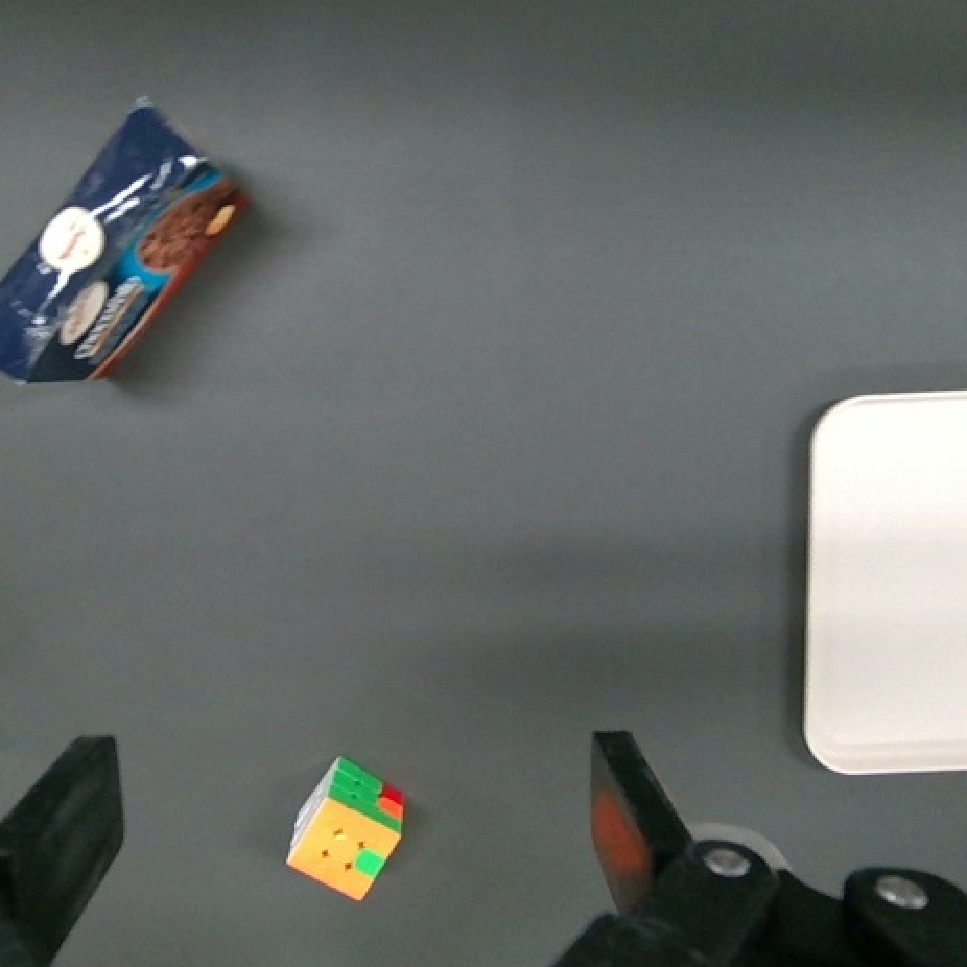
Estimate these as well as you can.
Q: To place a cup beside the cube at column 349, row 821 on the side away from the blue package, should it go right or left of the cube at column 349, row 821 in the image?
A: right
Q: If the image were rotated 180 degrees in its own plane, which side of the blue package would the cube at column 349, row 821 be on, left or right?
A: left
